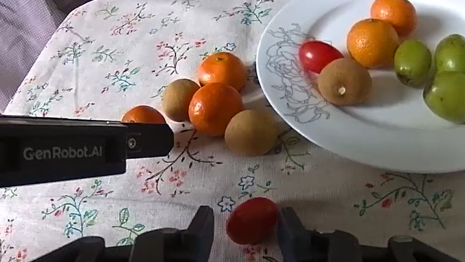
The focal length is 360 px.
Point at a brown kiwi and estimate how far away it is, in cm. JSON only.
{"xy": [344, 83], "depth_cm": 19.0}
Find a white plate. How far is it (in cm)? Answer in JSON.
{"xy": [392, 132], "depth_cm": 17.9}
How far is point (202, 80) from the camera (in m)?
0.24
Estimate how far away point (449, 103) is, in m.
0.16
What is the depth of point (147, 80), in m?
0.28
